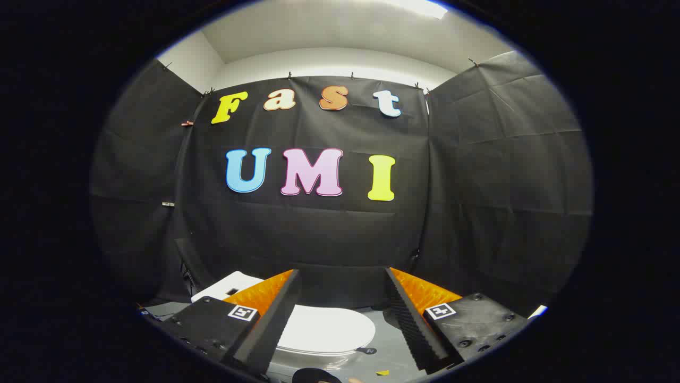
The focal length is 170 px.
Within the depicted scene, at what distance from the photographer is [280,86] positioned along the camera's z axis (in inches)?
39.77

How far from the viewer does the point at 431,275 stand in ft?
2.820

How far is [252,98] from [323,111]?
60.5cm

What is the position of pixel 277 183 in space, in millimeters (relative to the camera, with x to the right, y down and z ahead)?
(-373, -95, 915)

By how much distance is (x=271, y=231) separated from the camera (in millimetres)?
883

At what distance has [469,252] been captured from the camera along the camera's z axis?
65.7 centimetres

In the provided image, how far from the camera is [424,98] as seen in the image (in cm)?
109.1

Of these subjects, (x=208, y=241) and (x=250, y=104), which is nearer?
(x=208, y=241)

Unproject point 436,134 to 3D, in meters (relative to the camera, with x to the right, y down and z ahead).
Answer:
(0.624, -0.498, 0.996)

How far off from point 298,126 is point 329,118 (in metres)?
0.202

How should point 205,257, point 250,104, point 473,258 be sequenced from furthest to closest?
point 250,104, point 205,257, point 473,258

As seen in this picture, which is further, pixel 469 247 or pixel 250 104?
pixel 250 104

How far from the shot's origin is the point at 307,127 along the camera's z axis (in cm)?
97.9

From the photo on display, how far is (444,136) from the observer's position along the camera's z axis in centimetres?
92.8

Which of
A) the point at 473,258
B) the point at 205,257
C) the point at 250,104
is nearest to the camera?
the point at 473,258

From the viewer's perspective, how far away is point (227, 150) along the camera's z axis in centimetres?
90.6

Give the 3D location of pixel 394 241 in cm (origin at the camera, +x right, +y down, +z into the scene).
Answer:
(29.1, 28.9, 96.5)

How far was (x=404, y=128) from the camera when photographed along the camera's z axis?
1.045 m

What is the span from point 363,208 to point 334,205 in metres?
0.158

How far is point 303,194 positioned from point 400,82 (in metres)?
1.354

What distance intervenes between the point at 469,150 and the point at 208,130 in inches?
68.09

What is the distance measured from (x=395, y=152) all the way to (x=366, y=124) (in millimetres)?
278

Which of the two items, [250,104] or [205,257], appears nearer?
[205,257]
